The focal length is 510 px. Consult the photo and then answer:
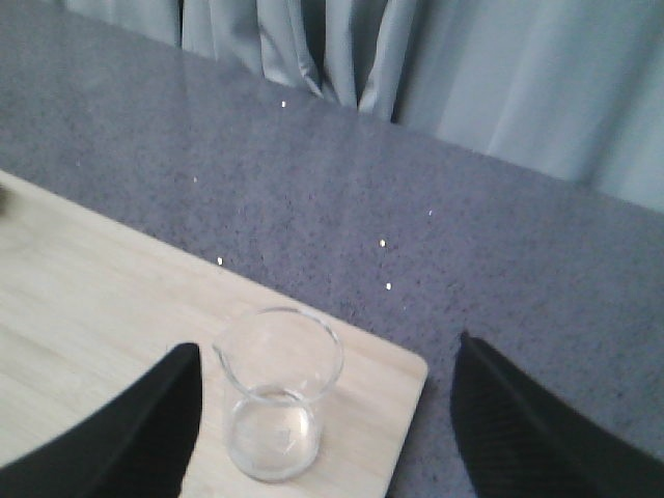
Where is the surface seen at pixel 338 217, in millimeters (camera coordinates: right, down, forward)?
(2, -17, 418)

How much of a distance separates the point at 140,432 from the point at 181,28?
26.31 inches

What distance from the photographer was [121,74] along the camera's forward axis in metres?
0.57

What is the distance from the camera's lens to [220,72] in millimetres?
612

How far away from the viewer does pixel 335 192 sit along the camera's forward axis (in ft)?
1.47

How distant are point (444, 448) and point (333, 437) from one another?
0.213ft

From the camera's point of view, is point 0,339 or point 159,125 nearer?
point 0,339

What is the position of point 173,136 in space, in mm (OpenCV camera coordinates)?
(-152, -95, 479)

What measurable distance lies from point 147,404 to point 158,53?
0.62 metres

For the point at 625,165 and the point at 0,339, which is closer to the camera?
the point at 0,339

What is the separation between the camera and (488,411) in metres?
0.10

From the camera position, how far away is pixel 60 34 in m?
0.62

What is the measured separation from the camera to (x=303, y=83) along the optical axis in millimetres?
602

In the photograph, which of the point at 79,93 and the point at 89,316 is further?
the point at 79,93

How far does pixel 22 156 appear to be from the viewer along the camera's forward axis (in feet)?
1.36

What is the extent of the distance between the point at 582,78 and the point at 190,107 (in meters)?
0.39

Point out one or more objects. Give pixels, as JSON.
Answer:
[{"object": "beaker", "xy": [275, 398]}]

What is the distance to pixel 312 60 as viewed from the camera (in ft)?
1.91
